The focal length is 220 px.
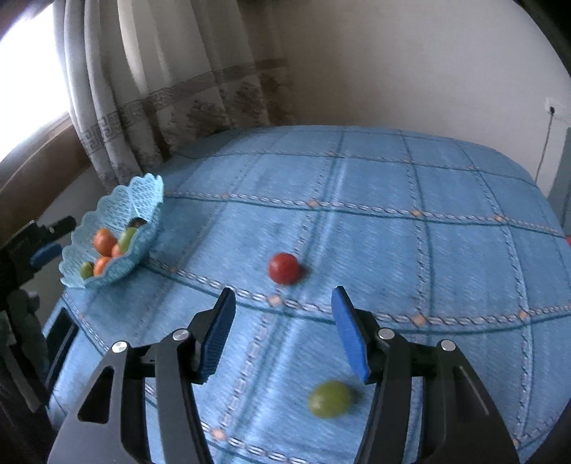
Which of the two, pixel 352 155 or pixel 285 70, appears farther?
pixel 285 70

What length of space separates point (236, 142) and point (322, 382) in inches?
17.92

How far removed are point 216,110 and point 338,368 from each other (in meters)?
0.664

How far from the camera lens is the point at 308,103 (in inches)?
37.73

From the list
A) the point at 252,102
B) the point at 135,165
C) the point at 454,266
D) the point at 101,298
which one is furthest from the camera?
the point at 252,102

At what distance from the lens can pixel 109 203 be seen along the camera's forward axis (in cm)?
30.0

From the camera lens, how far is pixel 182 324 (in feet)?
0.589

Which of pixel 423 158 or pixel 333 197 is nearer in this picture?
pixel 333 197

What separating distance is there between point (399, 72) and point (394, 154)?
30.21 inches

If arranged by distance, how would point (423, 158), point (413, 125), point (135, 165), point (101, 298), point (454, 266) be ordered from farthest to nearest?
point (413, 125) → point (135, 165) → point (423, 158) → point (101, 298) → point (454, 266)

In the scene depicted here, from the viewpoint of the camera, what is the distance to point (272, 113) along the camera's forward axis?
966mm

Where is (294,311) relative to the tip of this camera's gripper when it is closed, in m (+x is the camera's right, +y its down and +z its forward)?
(0.008, 0.027, 0.047)

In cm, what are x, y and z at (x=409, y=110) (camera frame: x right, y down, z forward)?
(59.3, -58.7, 78.5)

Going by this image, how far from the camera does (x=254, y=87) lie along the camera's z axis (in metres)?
0.641

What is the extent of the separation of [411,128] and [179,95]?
988 mm

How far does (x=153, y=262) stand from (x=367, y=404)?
0.883 ft

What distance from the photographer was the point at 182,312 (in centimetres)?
18.9

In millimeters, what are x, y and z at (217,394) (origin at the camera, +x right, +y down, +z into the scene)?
(-52, 124, 134)

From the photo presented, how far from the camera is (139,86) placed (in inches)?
12.79

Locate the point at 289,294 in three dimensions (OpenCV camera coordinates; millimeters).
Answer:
(5, 51, 189)

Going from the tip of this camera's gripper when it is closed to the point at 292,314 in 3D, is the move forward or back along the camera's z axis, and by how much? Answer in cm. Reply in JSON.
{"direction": "forward", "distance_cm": 4.5}

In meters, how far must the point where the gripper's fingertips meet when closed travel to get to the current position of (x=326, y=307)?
0.061

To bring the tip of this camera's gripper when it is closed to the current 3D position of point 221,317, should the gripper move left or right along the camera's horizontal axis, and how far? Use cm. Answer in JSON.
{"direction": "left", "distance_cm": 2.8}

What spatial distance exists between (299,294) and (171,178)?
342 millimetres

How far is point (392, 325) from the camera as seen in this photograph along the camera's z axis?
150 mm

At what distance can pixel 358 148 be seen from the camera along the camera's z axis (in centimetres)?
34.6

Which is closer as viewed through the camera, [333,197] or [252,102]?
[333,197]
